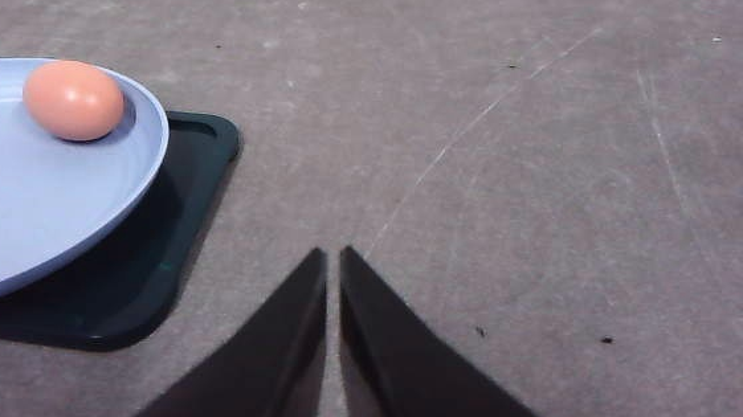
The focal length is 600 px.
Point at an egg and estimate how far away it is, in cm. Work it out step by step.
Position in the image: (72, 99)
Edge pixels: (69, 141), (79, 61)
Size in pixels = √((79 - 69)² + (141 - 61)²) = 81 px
Actual size ≈ 4.5 cm
Distance from the camera = focal length · actual size / size in pixels = 600 · 4.5 / 81 = 33.3 cm
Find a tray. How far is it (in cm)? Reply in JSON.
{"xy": [160, 269], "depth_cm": 26.5}
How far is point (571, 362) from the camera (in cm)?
24.4
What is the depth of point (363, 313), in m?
0.09
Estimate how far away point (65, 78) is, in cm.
32.3
